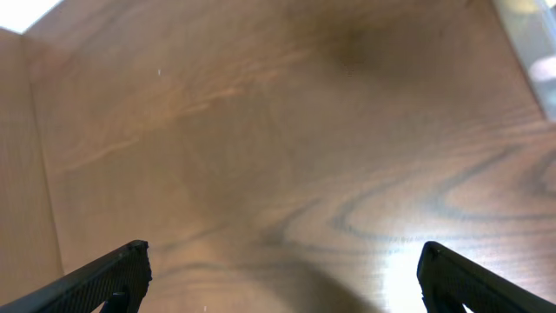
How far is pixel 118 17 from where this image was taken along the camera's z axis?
520mm

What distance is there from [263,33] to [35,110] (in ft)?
1.901

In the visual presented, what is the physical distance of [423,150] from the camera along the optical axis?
32.2 centimetres

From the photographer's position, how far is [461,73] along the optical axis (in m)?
0.307

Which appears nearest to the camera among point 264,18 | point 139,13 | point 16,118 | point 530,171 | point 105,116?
point 530,171

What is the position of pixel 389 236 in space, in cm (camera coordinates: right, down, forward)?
(13.1, 9.5, 33.7)

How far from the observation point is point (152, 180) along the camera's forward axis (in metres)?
0.487

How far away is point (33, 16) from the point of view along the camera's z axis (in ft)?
2.021

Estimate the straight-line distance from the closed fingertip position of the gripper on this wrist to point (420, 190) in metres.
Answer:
0.280

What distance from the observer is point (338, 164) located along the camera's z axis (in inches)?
14.20

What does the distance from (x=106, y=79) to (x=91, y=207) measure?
0.251 metres

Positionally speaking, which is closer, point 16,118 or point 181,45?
point 181,45

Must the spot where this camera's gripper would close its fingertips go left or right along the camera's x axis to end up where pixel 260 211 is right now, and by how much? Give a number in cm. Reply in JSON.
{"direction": "left", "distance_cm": 2.7}

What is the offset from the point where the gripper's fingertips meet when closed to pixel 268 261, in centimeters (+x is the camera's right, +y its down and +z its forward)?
(-1.6, 11.4, 30.5)

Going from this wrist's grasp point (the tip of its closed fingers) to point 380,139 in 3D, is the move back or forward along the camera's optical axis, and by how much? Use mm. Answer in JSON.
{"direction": "forward", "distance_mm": 245}

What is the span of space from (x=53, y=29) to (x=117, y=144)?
1.052 ft

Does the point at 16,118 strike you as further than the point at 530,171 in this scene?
Yes

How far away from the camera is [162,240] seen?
478 millimetres

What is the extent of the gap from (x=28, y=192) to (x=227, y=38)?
0.539m

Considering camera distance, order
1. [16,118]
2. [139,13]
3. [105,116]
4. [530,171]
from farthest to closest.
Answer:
1. [16,118]
2. [105,116]
3. [139,13]
4. [530,171]

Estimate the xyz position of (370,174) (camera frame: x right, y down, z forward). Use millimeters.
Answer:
(111, 21, 345)

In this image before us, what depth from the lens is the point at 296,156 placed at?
382 millimetres

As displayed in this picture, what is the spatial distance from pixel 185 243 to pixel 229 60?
300 millimetres

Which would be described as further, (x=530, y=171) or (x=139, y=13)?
(x=139, y=13)

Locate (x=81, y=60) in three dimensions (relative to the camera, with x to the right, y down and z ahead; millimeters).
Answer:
(-401, -195, 563)

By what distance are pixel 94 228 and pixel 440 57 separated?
2.117ft

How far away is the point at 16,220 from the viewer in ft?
1.839
